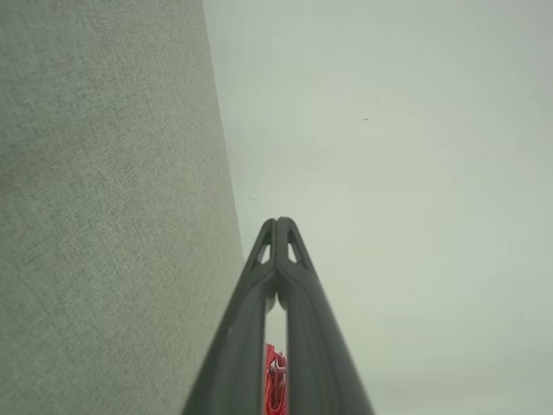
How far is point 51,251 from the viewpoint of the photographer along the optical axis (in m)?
0.146

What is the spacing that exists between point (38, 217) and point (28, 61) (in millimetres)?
79

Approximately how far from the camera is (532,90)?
448mm

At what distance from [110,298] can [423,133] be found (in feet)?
1.693

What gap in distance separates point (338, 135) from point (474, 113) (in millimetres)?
229

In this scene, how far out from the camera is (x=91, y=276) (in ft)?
0.561

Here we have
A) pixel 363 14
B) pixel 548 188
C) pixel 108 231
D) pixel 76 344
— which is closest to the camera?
pixel 76 344

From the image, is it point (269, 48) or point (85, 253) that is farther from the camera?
point (269, 48)

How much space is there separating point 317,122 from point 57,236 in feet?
1.418

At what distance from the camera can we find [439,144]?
19.44 inches

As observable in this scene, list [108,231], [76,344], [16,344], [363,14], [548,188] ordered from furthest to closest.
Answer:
[548,188]
[363,14]
[108,231]
[76,344]
[16,344]

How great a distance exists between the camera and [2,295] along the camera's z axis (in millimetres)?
120

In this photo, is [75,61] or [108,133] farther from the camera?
[108,133]

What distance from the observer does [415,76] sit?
0.457m

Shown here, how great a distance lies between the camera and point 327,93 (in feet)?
1.573

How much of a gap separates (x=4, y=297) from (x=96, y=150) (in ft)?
0.324

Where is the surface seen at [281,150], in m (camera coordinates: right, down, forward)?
(0.010, -0.107, 0.523)

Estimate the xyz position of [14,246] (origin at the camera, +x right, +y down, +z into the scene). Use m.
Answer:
(-0.126, 0.019, 0.127)

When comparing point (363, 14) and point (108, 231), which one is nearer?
point (108, 231)

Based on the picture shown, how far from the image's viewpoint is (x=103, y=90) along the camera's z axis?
0.186 metres

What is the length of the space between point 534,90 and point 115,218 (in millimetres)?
627

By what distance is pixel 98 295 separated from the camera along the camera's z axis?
175 millimetres

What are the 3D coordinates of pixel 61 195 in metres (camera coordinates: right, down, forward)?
(-0.121, -0.007, 0.153)
